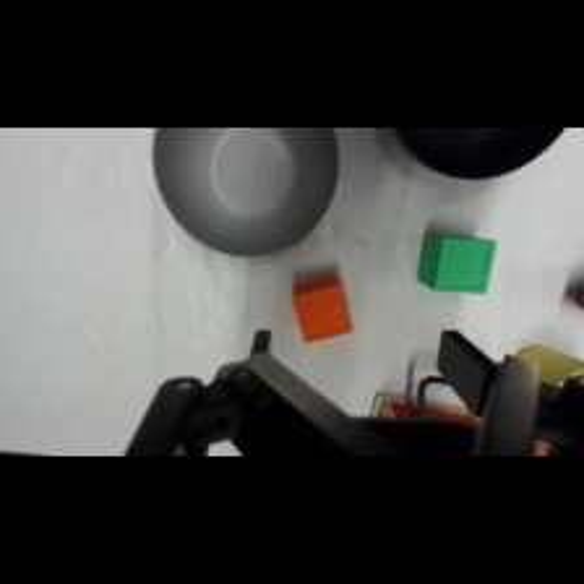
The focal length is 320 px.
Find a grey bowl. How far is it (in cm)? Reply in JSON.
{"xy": [241, 191], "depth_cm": 36.2}
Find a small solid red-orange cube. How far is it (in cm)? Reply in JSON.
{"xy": [321, 306], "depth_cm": 34.4}
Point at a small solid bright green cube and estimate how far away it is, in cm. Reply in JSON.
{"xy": [449, 264], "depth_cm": 33.1}
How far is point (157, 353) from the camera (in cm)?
41.2
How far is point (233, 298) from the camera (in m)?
0.394
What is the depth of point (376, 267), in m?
0.383
